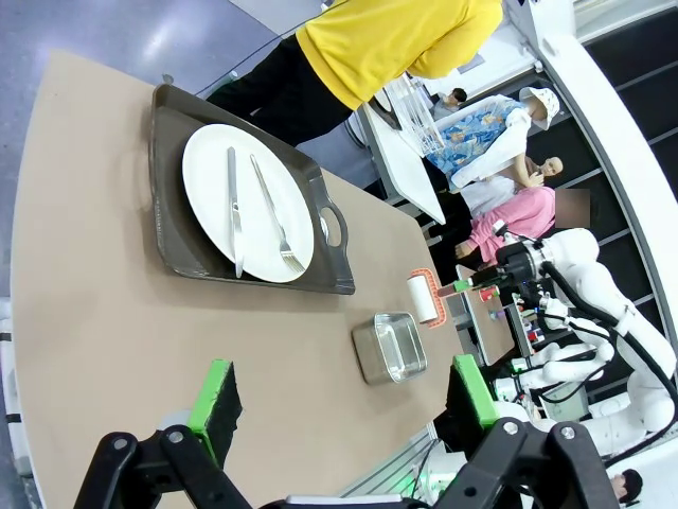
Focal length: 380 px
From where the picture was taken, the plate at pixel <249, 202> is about 0.546m away.
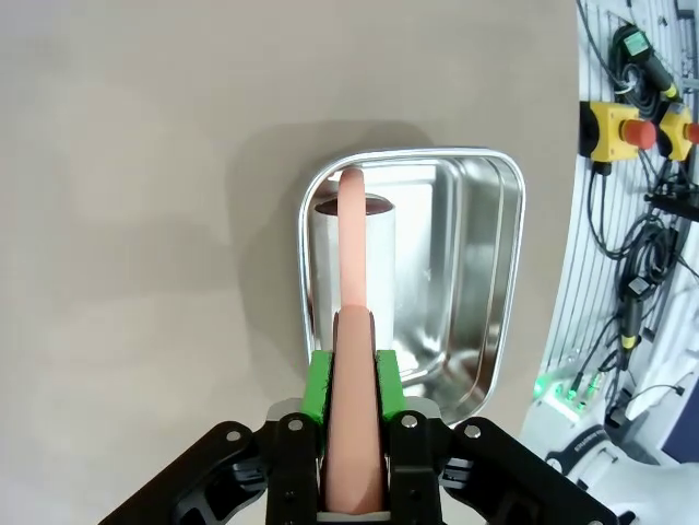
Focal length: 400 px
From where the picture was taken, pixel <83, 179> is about 0.173m away.
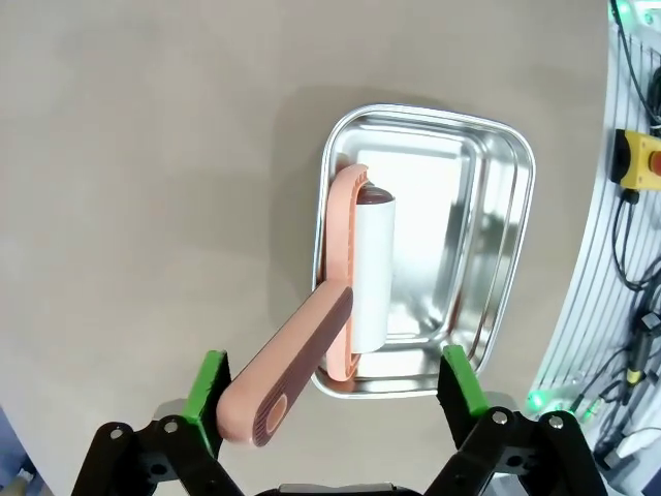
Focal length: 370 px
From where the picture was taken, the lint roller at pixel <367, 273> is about 0.214m away.
